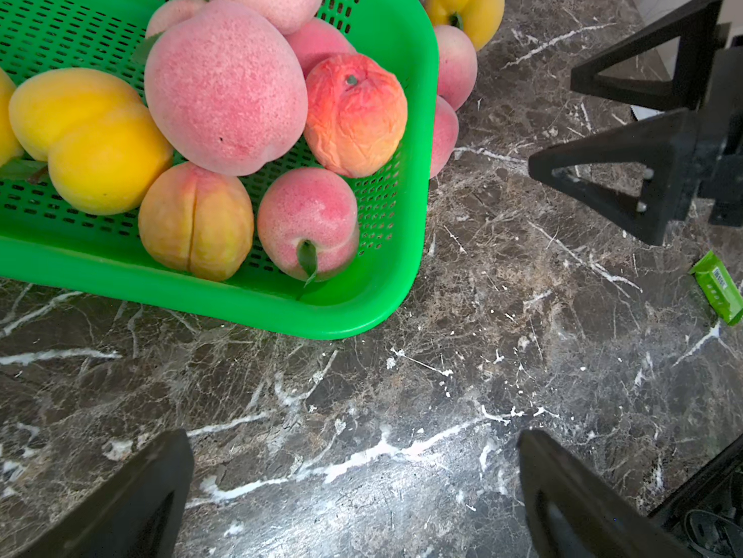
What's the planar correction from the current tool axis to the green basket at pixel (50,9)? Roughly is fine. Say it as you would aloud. left by twenty-four centimetres and up by thirteen centimetres
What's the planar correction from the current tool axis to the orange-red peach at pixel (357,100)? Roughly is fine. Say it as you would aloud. right by zero centimetres and up by seven centimetres
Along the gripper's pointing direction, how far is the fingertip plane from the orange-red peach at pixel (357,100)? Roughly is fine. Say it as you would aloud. sixteen centimetres
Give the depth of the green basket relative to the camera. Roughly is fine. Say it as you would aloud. twenty-seven centimetres
